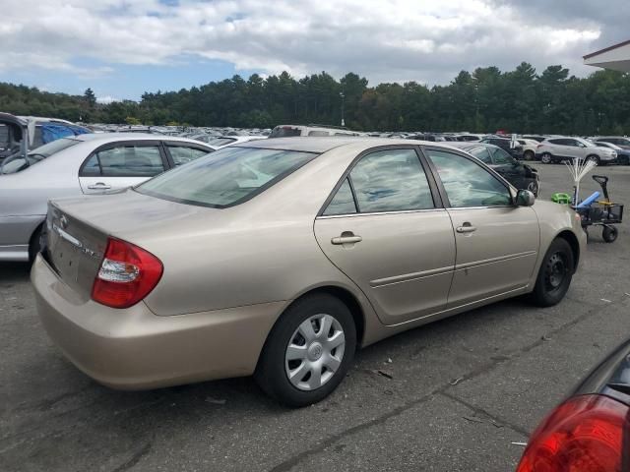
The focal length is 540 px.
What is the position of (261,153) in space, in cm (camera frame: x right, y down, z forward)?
(-37, -56, 370)

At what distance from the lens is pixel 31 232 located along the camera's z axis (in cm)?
513

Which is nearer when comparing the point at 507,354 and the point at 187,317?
the point at 187,317

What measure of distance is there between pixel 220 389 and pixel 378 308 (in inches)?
42.7

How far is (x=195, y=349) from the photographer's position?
8.59 feet

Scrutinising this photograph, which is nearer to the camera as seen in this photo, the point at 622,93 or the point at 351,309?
the point at 351,309

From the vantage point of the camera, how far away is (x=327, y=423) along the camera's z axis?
2.93 m

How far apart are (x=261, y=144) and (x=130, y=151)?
261 cm

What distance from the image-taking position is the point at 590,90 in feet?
232

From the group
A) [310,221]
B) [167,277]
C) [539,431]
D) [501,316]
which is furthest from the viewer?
[501,316]

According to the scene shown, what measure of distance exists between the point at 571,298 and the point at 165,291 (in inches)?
168

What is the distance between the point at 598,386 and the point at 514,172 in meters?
13.0

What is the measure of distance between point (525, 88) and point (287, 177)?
82829 mm

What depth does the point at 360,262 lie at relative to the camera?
10.5ft

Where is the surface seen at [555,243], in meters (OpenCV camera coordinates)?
(2.14, 0.07, 4.80)

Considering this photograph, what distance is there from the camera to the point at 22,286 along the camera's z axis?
5258 mm

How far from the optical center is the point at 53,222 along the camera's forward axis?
10.8 feet

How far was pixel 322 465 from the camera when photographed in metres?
2.56

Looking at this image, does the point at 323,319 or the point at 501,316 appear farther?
the point at 501,316

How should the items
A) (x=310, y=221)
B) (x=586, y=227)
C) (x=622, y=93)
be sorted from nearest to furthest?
1. (x=310, y=221)
2. (x=586, y=227)
3. (x=622, y=93)

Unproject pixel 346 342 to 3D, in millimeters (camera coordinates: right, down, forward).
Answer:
(190, 635, 3217)

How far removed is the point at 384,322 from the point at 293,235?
938 mm

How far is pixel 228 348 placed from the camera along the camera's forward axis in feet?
8.94
